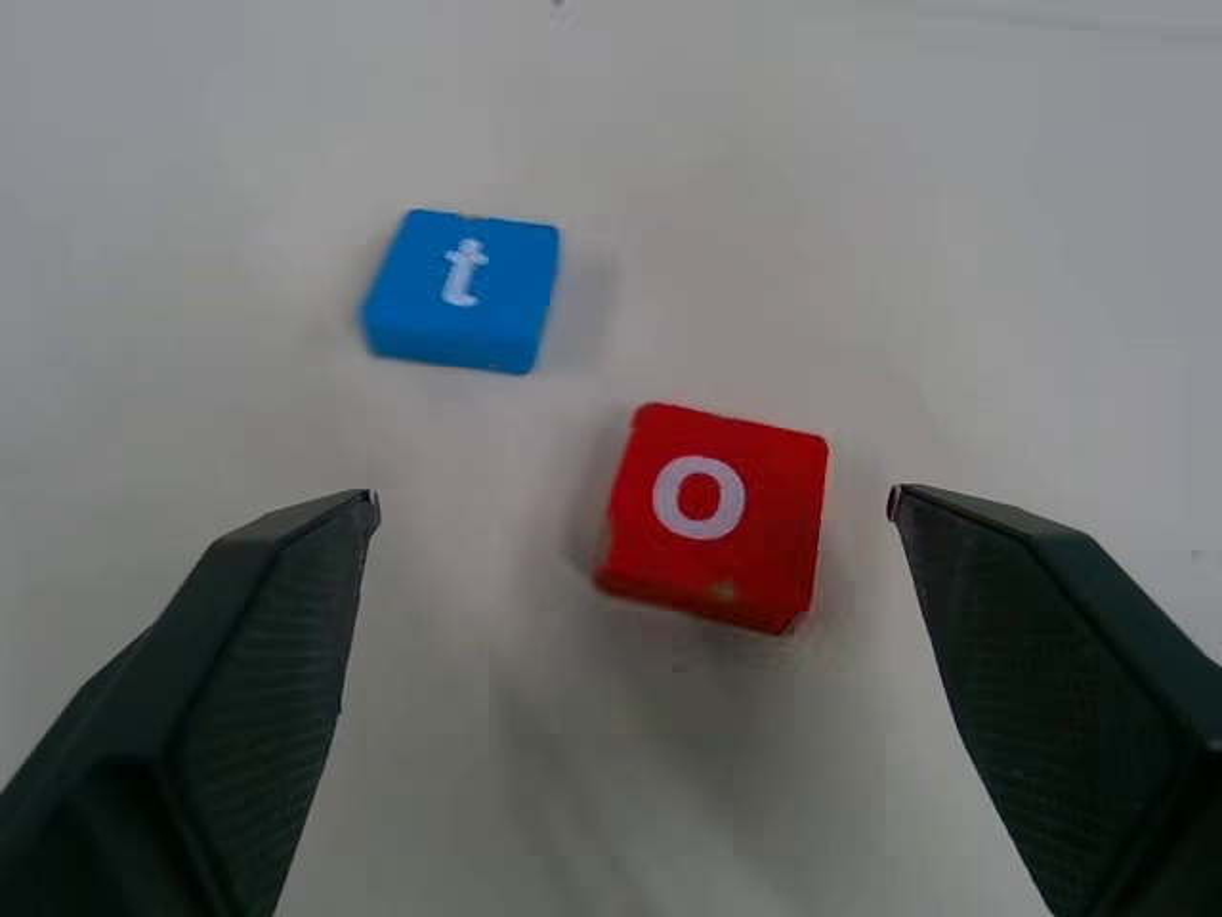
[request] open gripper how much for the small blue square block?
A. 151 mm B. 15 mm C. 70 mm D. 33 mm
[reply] D. 33 mm
